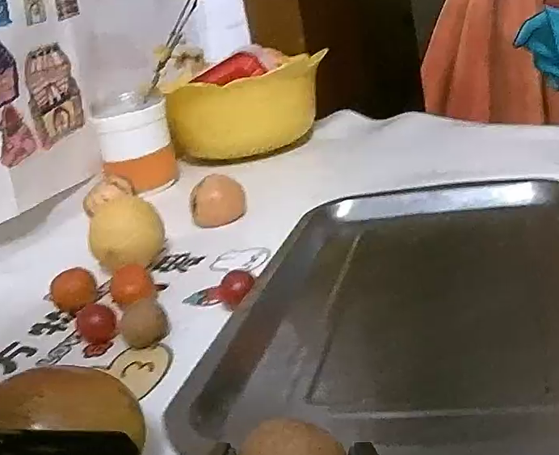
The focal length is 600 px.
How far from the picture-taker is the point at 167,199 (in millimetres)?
610

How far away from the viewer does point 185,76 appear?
2.218ft

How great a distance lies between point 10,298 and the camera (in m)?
0.440

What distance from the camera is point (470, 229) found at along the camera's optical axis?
1.296 ft

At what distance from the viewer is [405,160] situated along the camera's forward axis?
591 mm

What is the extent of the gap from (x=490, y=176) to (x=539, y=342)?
0.913 feet

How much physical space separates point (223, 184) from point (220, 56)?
411 millimetres

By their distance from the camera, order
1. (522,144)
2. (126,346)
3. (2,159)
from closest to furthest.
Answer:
(126,346)
(2,159)
(522,144)

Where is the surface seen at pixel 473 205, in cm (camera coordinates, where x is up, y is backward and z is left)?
(1.8, -43.1, -14.2)

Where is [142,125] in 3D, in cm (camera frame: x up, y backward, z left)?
(10.7, -61.0, 14.0)

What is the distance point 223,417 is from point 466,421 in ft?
0.340

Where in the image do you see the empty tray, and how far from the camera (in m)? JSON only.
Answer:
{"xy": [447, 322], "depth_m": 0.293}

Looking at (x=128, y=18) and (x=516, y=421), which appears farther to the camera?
(x=128, y=18)

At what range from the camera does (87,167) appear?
635 millimetres

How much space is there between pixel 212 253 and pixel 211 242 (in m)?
0.026

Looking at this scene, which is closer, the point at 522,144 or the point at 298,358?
the point at 298,358

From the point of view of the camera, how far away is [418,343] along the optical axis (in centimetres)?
28.1

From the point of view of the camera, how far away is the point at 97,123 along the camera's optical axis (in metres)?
0.610
